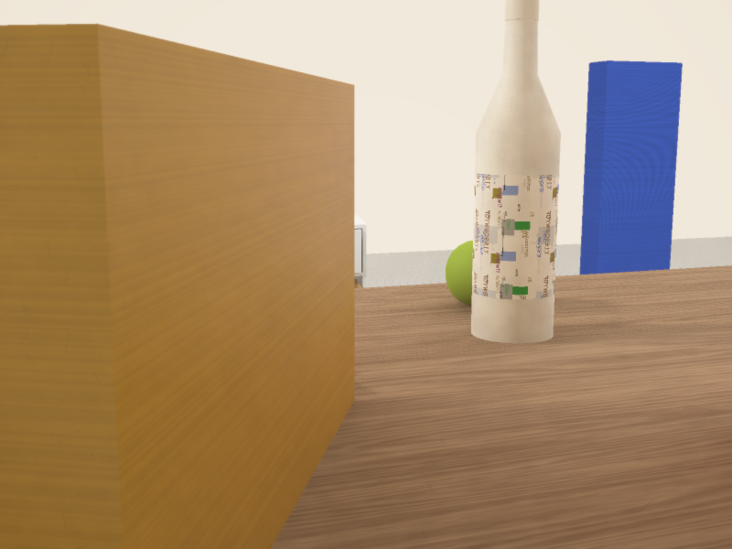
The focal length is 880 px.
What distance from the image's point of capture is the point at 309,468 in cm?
49.0

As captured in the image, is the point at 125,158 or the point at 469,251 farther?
the point at 469,251

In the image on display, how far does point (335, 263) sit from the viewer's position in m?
0.546

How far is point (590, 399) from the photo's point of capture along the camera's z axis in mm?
634

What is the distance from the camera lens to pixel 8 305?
24.1 cm

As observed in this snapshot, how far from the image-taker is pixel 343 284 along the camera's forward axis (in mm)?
575

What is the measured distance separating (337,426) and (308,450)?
83 mm

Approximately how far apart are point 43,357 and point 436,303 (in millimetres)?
745

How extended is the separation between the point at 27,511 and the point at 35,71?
0.401ft

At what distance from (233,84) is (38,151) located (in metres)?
0.116

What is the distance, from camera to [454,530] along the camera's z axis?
430mm

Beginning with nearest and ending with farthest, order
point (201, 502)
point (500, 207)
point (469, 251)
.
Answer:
point (201, 502)
point (500, 207)
point (469, 251)

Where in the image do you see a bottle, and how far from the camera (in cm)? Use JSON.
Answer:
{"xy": [516, 195], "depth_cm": 77.2}

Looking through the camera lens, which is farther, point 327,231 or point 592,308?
point 592,308

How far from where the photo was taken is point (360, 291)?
1.035 m

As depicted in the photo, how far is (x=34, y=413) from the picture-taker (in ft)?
0.806

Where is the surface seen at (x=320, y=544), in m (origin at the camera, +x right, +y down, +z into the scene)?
(-0.021, 0.127, 0.415)

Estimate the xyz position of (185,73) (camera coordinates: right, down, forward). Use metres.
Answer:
(-0.058, -0.065, 0.285)
